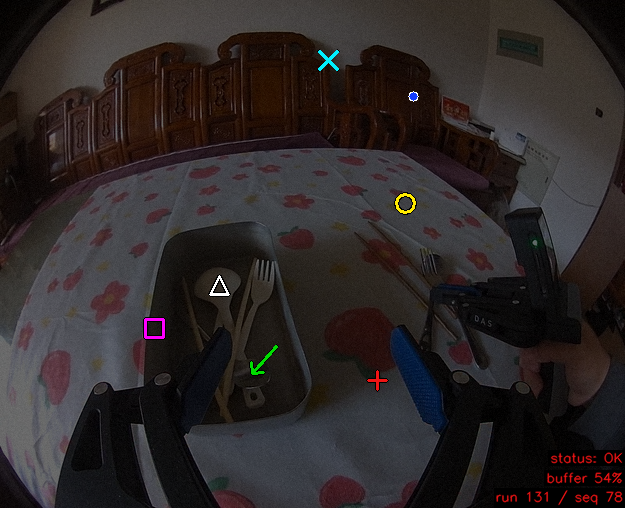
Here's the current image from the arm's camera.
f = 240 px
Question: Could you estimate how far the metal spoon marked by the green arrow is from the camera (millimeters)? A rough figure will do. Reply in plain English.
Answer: I'd estimate 166 millimeters.

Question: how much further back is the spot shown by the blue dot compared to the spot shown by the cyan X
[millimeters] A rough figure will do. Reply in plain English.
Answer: Around 170 millimeters deeper.

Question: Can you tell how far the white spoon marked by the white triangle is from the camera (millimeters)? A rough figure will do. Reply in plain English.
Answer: Somewhere near 239 millimeters.

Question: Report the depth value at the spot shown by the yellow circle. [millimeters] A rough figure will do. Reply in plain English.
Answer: About 445 millimeters.

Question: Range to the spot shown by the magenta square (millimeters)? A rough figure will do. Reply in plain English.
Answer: It's 166 millimeters away.

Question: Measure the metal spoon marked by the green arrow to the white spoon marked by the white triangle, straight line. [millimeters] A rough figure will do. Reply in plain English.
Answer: Estimated: 108 millimeters.

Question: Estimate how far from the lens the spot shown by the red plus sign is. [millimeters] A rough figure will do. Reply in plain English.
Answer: Looks like 198 millimeters.

